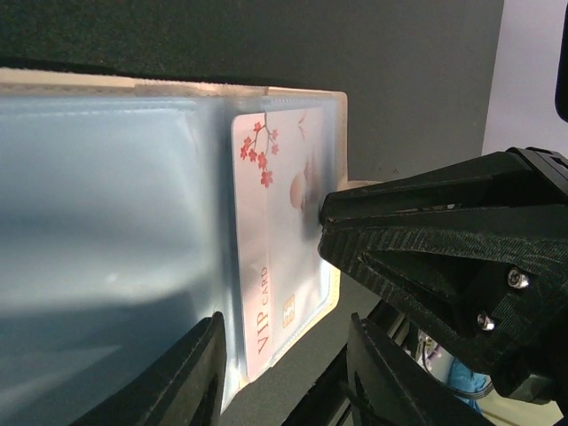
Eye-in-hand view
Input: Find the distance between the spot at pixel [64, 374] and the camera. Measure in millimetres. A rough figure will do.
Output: Roughly 74 millimeters from the viewpoint.
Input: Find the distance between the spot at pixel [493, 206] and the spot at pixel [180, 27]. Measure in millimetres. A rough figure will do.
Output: About 128 millimeters.
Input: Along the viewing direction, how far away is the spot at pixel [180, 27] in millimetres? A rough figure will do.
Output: Approximately 85 millimeters.
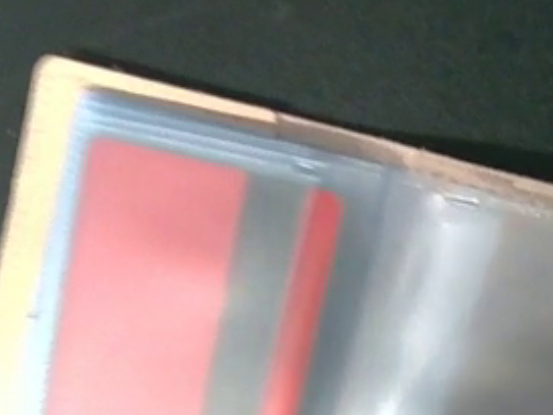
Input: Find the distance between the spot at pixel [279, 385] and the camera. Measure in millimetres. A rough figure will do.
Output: Roughly 131 millimeters from the viewpoint.
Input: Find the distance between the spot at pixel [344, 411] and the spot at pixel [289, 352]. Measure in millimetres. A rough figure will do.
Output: About 13 millimeters.
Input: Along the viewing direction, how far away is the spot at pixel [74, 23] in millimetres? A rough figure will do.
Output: Approximately 166 millimeters.
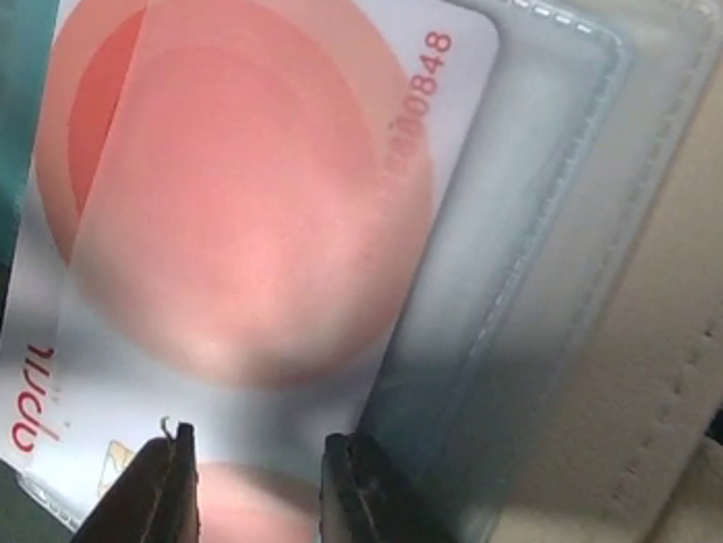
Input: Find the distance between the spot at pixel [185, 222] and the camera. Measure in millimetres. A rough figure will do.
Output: Roughly 98 millimeters from the viewpoint.
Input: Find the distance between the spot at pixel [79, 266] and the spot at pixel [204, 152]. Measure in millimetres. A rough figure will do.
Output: About 27 millimeters.
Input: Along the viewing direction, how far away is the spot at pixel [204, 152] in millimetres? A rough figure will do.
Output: Approximately 95 millimeters.
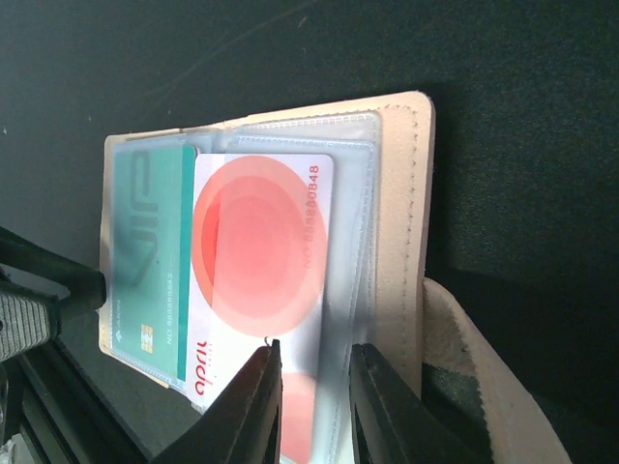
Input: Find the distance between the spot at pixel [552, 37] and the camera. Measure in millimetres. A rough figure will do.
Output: Roughly 73 millimeters from the viewpoint.
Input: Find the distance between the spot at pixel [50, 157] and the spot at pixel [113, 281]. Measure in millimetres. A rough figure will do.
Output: About 126 millimeters.
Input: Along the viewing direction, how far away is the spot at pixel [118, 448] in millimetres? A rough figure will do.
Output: Approximately 190 millimeters.
